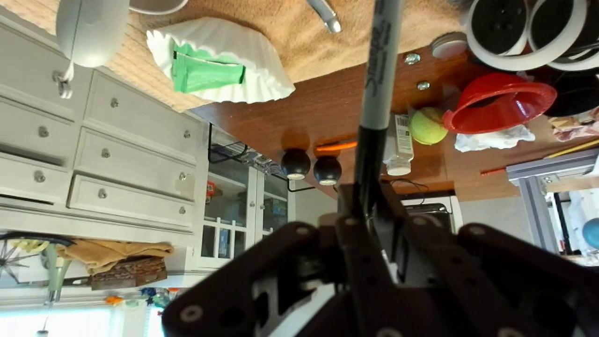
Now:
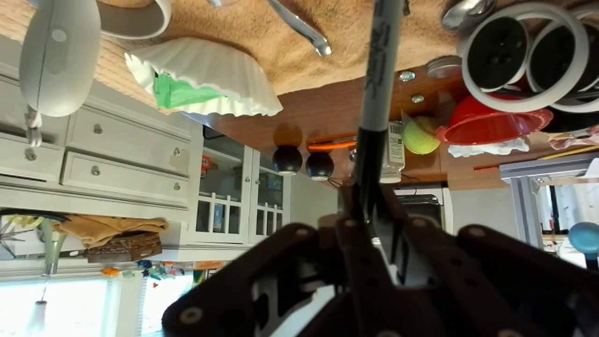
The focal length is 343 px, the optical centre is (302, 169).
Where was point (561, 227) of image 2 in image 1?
[573, 248]
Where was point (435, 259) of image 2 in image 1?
on the gripper
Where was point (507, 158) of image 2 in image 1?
[513, 159]
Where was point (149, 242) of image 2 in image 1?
[154, 267]
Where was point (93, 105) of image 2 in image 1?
[101, 130]
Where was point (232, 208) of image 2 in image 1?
[237, 233]
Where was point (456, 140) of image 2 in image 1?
[463, 128]
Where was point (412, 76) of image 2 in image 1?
[418, 58]
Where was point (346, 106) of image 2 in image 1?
[354, 97]
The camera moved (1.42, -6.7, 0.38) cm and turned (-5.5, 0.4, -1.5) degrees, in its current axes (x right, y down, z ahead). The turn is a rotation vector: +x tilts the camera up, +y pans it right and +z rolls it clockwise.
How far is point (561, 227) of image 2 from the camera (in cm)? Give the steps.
Match in image 1: (573, 248)
Lens distortion: small
With the camera's turn undone = (573, 248) rotated by (5.5, -0.4, 1.5) degrees = (563, 220)
Disparity in y = 220 - 227 = -7 px, too small to triangulate
Depth ≈ 352.5 cm
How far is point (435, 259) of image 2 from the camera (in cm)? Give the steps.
Match in image 1: it moves with the camera, so can't triangulate
Depth ≈ 9.7 cm
